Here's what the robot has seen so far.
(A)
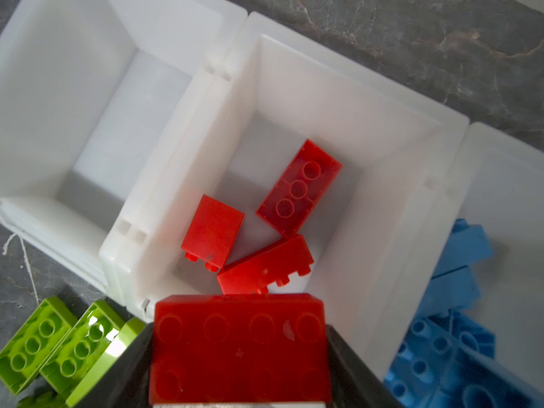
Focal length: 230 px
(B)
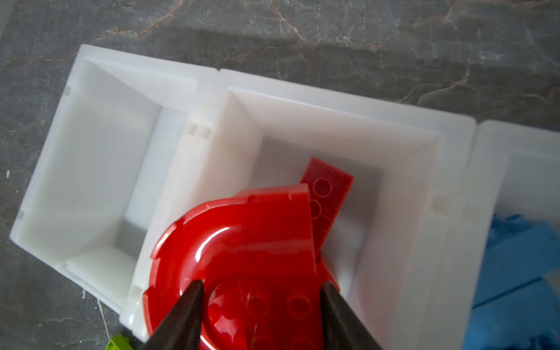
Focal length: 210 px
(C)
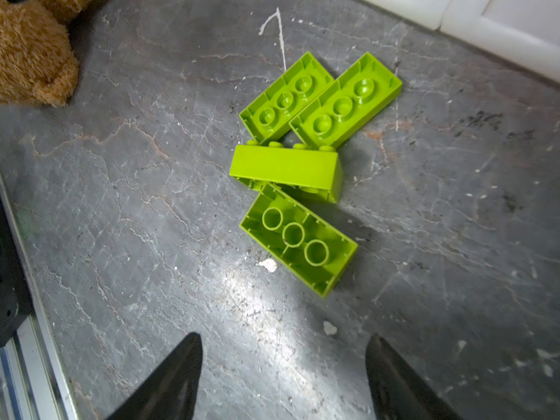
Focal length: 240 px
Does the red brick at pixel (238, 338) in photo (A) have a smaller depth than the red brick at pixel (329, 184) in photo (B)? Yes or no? Yes.
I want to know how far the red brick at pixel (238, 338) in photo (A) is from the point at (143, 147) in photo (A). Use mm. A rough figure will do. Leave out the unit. 170
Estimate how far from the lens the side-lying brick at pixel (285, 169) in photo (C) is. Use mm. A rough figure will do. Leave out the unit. 131
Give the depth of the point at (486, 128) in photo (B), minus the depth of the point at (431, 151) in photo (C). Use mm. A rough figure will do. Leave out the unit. -47
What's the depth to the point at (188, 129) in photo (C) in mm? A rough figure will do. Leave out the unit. 207
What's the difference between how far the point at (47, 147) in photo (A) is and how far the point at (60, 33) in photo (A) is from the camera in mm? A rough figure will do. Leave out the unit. 22
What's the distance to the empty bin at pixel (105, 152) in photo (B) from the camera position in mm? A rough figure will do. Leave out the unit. 169
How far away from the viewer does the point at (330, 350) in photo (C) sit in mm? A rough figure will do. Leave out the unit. 134
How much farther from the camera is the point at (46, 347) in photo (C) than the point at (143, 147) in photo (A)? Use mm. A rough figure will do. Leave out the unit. 37
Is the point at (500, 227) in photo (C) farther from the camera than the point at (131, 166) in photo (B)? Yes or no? No.
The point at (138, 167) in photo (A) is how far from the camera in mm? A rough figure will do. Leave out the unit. 182
